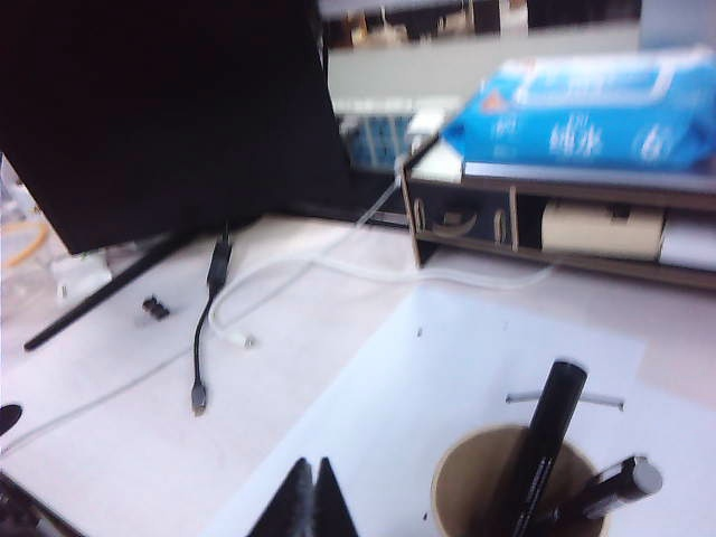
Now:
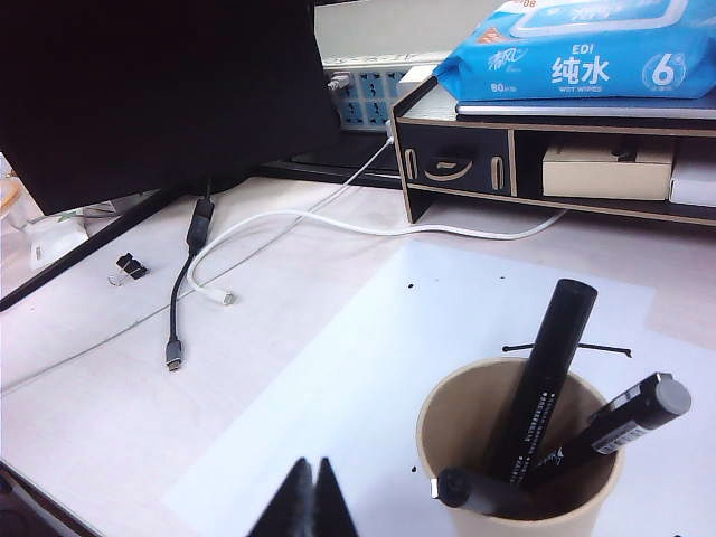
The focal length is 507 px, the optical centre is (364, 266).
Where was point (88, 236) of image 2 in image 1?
[113, 275]
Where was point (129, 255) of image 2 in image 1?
[153, 298]
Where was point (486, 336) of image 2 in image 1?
[489, 383]
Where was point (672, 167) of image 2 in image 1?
[662, 230]
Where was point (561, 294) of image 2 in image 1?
[555, 376]
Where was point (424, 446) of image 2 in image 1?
[437, 509]
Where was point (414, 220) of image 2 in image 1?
[422, 264]
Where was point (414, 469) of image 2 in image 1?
[425, 517]
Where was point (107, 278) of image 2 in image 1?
[132, 319]
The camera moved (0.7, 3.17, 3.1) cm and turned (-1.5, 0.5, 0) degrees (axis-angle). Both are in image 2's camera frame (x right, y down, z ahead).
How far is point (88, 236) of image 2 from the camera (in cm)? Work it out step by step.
In image 1: (113, 275)
Lens distortion: small
Without the rotation = (113, 275) rotated by (1.5, -0.5, 0) degrees = (107, 262)
Parallax in y = 262 - 236 = 26 px
Pixels from centre = 262 - 266 = -4 px
Depth = (focal length × move down - pixels from centre × move ahead) / parallax = (507 × 3.17 - (-4) × 3.1) / 26 = (1607.19 - (-12.4)) / 26 = 1619.59 / 26 = 62.3 cm
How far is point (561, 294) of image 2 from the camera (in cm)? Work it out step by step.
In image 1: (555, 376)
Lens distortion: small
Without the rotation = (555, 376) rotated by (1.5, -0.5, 0) degrees = (549, 362)
Parallax in y = 362 - 294 = 68 px
Pixels from centre = 362 - 266 = 96 px
Depth = (focal length × move down - pixels from centre × move ahead) / parallax = (507 × 3.17 - 96 × 3.1) / 68 = (1607.19 - 297.6) / 68 = 1309.59 / 68 = 19.3 cm
